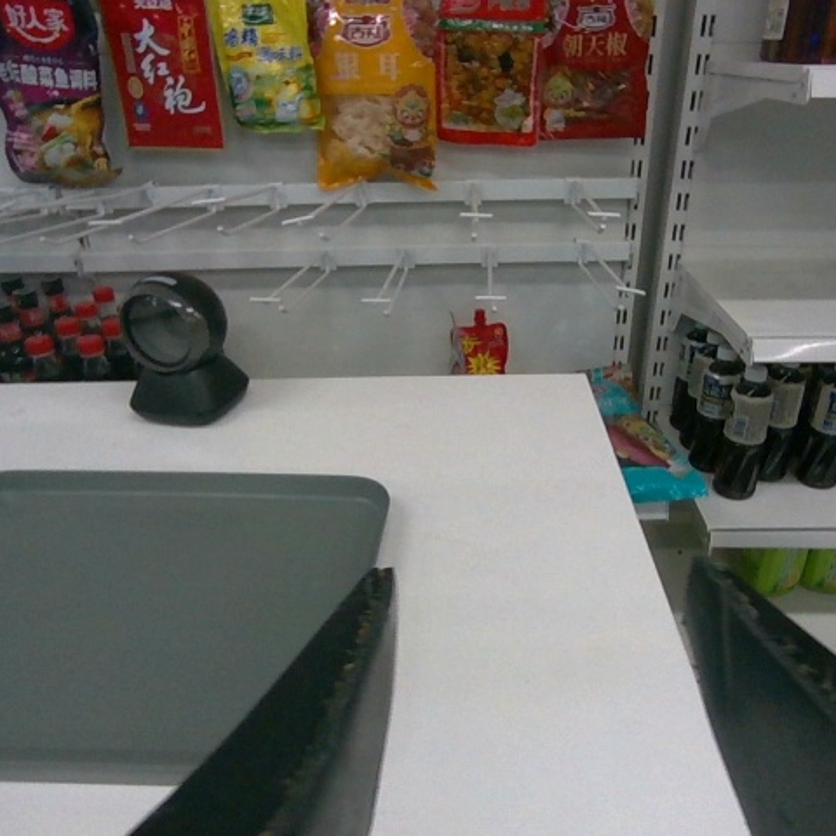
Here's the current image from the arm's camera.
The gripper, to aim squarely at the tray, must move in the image down.
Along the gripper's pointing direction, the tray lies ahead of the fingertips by 19.8 cm.
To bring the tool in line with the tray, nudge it left.
